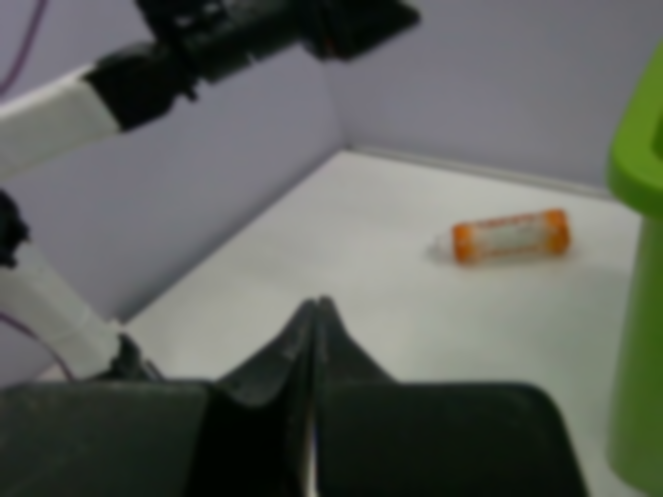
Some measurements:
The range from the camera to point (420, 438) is 3 centimeters.
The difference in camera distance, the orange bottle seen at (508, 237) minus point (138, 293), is -24 centimeters.
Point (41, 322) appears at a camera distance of 47 centimeters.
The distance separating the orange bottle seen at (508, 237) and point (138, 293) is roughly 75 centimeters.
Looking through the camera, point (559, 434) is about 3 centimeters away.
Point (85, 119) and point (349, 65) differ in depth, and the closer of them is point (85, 119).
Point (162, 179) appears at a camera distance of 84 centimeters.
